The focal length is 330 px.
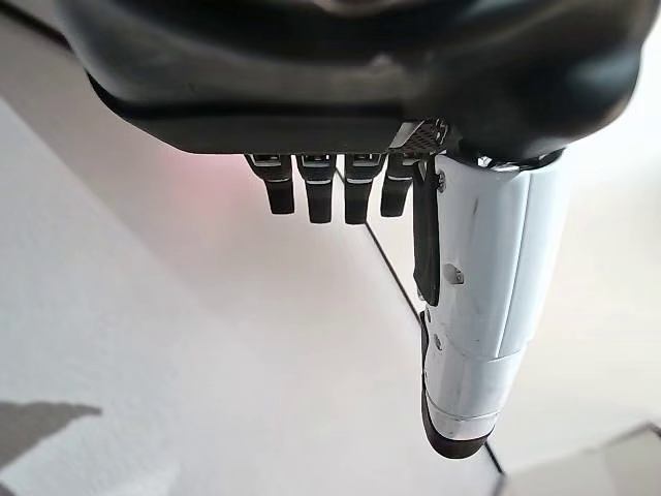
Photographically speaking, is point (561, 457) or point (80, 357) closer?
point (80, 357)

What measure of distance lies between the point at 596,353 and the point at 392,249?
92.7cm

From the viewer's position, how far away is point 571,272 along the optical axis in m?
1.313

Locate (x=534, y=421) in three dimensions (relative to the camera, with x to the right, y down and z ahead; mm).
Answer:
(823, 753, 1407)

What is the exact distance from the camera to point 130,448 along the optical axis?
522 millimetres

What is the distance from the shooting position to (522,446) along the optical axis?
142.8 centimetres

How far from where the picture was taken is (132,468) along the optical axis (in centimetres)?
51.1

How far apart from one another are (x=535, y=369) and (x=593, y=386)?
0.712 feet

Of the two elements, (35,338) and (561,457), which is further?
(561,457)

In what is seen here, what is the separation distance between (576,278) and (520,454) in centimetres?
79.5

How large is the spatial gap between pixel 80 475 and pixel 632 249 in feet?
5.549

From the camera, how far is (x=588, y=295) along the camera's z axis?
4.296ft

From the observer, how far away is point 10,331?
1.580 ft

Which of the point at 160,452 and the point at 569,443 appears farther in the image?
the point at 569,443

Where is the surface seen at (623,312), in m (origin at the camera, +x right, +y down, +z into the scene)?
(1.097, 0.268, 1.284)

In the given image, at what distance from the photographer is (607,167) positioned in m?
1.230

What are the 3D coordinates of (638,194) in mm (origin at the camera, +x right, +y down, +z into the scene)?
(1100, -178, 1219)

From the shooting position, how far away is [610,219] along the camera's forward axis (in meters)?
1.253

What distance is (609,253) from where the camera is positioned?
1271 mm

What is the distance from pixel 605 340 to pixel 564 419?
0.369 m

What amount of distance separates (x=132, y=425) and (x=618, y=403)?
65.85 inches
